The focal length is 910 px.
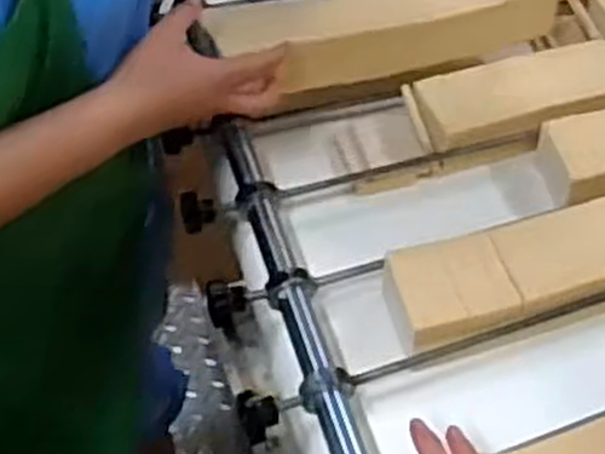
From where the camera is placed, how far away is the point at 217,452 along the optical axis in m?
1.64

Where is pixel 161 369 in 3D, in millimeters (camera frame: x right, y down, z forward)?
(-181, 191, 1334)

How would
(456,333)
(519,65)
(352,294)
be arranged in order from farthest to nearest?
1. (519,65)
2. (352,294)
3. (456,333)

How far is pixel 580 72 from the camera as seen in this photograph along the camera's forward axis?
0.88 metres

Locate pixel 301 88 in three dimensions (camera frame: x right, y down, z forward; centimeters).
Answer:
(0.3, -12.5, 82.7)

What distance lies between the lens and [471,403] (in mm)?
708

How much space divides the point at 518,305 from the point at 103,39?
0.37 metres

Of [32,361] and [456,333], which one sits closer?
[456,333]

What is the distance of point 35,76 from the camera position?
0.67 meters

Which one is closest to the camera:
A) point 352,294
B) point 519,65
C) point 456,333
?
point 456,333

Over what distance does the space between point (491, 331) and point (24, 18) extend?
39.6 cm

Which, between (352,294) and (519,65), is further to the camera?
(519,65)

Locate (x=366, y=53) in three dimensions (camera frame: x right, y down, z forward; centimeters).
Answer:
(6.1, -16.0, 83.3)

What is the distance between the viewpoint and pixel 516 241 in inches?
29.01

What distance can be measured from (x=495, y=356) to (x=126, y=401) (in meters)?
0.50

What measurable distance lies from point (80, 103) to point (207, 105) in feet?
0.34

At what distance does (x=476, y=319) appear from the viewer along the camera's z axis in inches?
26.76

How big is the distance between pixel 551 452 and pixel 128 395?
57.7cm

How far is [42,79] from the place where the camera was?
67.9 centimetres

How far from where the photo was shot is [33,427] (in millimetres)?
1043

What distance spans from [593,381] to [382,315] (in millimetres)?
181

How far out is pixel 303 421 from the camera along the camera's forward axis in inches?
28.28
